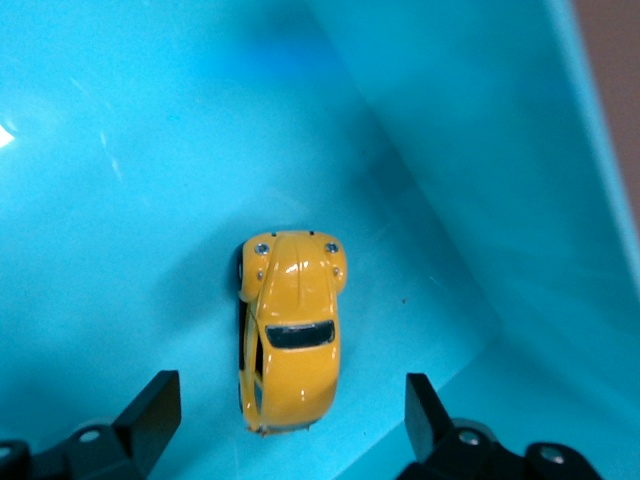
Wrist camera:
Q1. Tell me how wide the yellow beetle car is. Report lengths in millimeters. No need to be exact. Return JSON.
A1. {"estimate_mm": 50}

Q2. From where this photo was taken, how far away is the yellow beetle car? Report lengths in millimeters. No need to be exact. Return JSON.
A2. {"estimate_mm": 174}

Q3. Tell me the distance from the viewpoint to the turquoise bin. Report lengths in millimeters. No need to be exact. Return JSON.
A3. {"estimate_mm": 167}

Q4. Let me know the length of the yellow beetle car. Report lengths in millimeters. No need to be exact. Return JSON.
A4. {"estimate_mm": 97}

